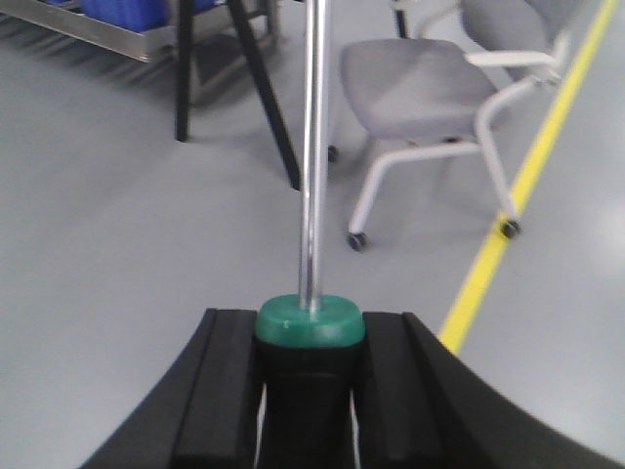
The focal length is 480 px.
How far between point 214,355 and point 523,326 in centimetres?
143.5

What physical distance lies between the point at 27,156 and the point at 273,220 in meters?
0.996

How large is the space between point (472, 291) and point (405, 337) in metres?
1.425

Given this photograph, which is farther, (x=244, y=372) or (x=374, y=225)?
(x=374, y=225)

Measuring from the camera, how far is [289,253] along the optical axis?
60.54 inches

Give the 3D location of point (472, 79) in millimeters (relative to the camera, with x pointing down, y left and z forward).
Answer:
(-404, -470, 1437)

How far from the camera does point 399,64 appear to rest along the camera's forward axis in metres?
1.480

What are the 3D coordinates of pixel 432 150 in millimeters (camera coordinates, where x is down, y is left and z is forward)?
(-182, -331, 1343)

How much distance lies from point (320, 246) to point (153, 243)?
5.038 feet

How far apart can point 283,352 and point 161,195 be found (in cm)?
169.8

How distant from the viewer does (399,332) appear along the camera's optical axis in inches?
4.24

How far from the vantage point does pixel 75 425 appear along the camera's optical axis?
45.67 inches

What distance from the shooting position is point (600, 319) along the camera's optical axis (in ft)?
4.547

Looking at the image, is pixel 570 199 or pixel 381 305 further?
pixel 570 199

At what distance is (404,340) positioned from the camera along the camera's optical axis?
10.5cm

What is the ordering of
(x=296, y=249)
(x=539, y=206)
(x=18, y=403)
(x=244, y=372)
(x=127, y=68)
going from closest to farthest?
(x=244, y=372) < (x=18, y=403) < (x=296, y=249) < (x=539, y=206) < (x=127, y=68)

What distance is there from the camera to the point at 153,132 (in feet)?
6.461

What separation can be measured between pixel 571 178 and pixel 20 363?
6.153 ft

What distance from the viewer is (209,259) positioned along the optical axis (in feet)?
4.980

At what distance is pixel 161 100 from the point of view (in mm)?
2131

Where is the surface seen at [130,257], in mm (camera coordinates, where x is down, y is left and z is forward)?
(127, 566, 1518)

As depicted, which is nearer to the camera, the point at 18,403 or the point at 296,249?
the point at 18,403

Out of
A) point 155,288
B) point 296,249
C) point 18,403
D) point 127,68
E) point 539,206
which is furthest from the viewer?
point 127,68
